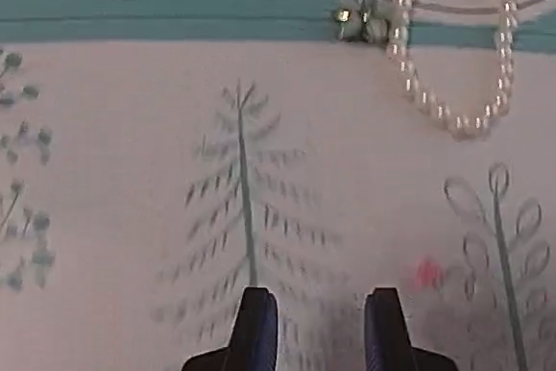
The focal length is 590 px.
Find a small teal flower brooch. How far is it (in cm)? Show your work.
Location: (367, 18)
Endpoints: (334, 10), (394, 17)
Span in the image = √((394 - 334)² + (17 - 10)²) = 60 px
True span ≈ 2.3 cm
Depth = focal length · true span / span in the image = 590 · 2.3 / 60 = 22.6 cm
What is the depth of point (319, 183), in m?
0.191
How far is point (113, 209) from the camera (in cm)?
17.4
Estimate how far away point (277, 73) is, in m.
0.204
